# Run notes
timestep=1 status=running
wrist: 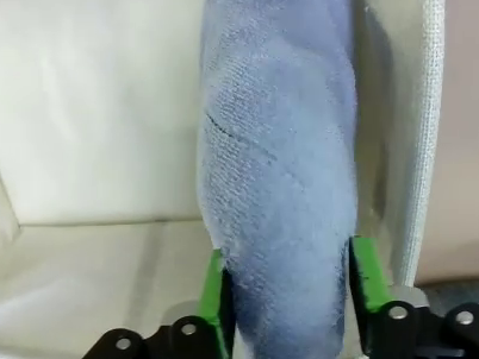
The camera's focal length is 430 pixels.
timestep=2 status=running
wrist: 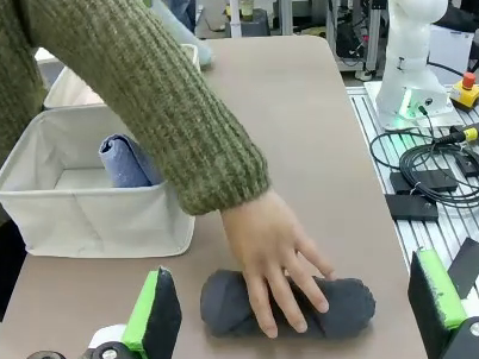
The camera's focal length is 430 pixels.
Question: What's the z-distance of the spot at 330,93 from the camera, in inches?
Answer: 37.4

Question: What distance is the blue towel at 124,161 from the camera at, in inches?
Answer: 22.0

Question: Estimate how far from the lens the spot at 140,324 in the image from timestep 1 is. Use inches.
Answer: 9.4

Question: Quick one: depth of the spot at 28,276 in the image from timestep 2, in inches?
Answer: 24.3

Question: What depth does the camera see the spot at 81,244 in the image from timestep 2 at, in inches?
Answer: 24.6

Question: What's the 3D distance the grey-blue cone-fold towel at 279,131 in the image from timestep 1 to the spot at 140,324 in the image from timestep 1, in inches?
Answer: 6.4

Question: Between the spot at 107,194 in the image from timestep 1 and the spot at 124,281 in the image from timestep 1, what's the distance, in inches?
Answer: 2.9

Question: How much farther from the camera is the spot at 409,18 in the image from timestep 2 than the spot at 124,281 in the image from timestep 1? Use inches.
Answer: 26.1

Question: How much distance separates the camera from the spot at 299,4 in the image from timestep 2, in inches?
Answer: 124.6

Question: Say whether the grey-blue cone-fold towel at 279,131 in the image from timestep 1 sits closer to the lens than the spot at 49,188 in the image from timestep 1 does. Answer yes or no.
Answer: yes

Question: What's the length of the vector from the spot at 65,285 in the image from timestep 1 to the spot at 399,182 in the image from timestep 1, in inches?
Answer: 8.5

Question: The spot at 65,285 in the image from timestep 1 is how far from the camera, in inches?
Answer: 10.4

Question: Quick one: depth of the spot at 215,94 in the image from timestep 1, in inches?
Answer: 5.3

